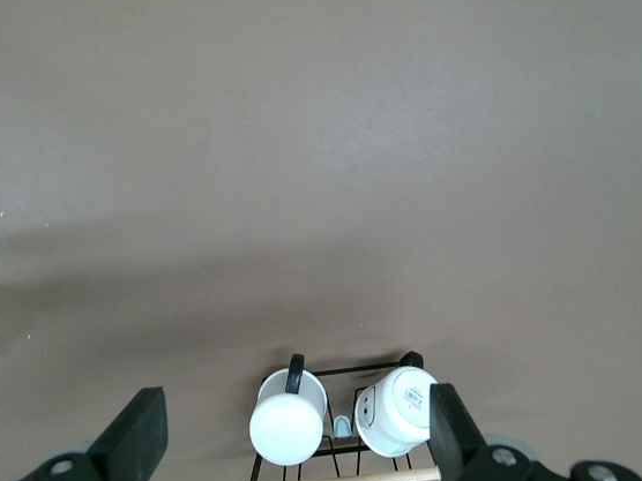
The scene depth at pixel [403, 442] is 20.9 inches.
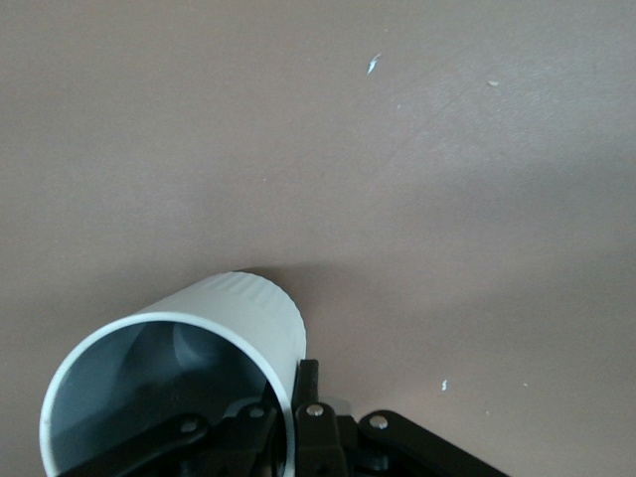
The scene depth at pixel [264, 195] is 8.2 inches.
